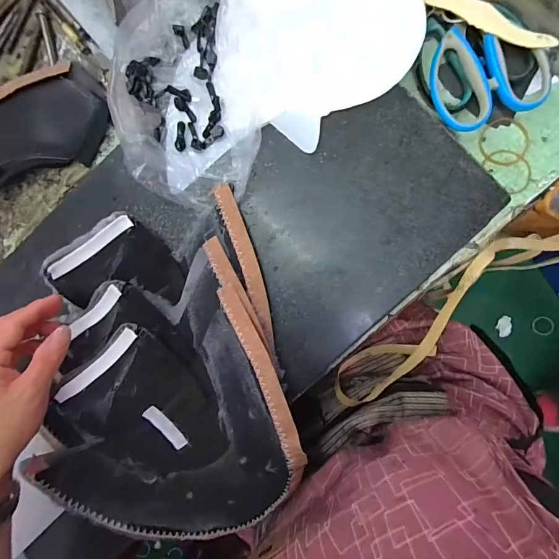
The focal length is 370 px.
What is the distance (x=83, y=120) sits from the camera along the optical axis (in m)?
0.393

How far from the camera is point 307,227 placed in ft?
1.178

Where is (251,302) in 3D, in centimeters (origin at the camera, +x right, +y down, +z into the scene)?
(-2.5, 2.1, 34.2)

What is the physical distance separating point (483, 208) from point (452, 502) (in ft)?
0.805

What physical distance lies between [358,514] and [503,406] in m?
0.241

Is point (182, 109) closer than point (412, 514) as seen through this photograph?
No

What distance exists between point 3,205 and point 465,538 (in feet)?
1.725

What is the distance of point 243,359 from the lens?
317 millimetres

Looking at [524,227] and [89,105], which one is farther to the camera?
[524,227]

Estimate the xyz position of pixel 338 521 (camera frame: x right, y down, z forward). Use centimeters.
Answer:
(4.0, 16.3, 24.9)

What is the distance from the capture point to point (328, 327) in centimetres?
35.6

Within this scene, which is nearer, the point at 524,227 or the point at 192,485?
the point at 192,485

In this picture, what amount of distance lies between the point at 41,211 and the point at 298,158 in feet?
0.972

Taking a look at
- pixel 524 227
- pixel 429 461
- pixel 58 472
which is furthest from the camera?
pixel 524 227

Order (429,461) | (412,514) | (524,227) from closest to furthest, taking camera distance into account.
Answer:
(412,514)
(429,461)
(524,227)

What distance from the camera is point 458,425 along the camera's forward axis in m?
0.278

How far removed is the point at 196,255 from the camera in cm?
35.0

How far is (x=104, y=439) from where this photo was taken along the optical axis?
339mm

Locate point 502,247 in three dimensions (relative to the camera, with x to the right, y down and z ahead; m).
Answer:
(0.260, -0.038, 0.431)

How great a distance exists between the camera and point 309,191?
0.358 m

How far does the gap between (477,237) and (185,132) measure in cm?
30.6

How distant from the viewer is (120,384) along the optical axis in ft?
1.073

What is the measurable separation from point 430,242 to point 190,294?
0.752 ft
